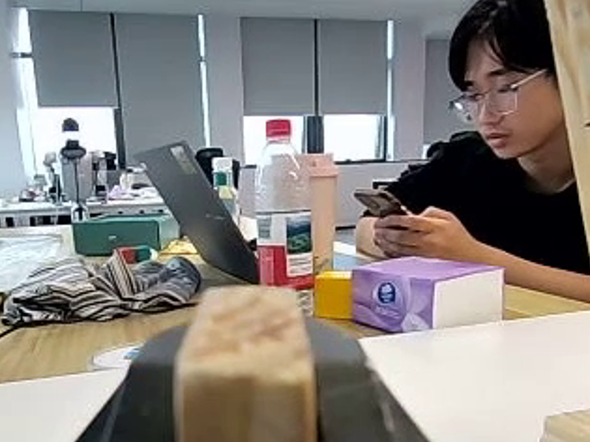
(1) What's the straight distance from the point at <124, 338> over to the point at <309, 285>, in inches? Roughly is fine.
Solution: 9in
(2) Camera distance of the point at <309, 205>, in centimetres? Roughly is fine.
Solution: 67cm
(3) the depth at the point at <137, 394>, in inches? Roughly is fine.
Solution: 3in
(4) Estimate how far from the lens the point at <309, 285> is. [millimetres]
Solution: 673mm
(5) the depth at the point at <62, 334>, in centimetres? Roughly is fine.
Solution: 57cm
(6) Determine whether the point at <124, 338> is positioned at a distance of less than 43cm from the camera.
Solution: No
